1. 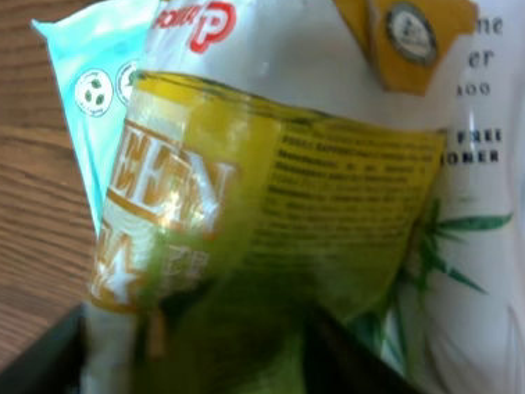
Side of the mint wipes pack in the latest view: left.
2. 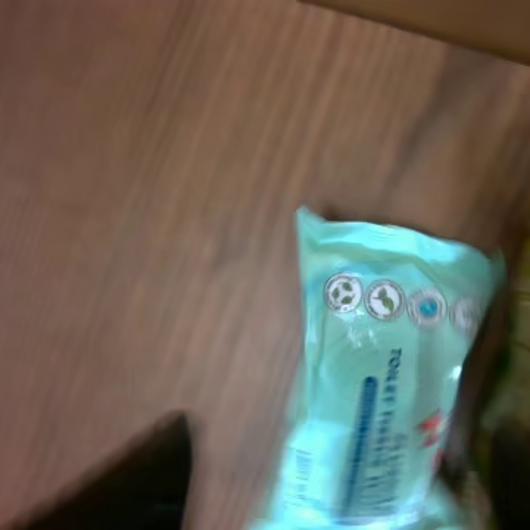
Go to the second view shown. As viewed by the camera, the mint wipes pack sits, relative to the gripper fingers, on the right.
